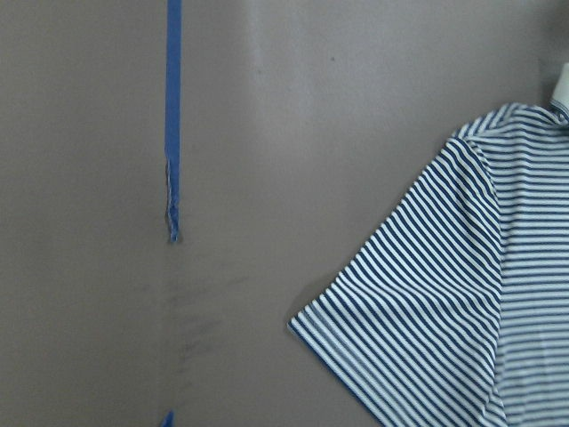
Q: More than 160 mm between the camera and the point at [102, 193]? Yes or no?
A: Yes.
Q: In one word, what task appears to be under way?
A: Folding
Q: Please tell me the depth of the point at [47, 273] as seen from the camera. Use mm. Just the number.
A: 266
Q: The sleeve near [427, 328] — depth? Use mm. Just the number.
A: 326
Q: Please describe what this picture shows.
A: The picture shows part of a striped garment spread out on a plain greyish-brown surface that is marked with blue strips.
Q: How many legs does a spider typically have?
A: A spider typically has eight legs.
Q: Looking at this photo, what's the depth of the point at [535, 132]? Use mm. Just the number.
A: 376
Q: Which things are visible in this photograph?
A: A striped garment, blue strips, a plain flat surface and a partly visible white object at the edge are in view.
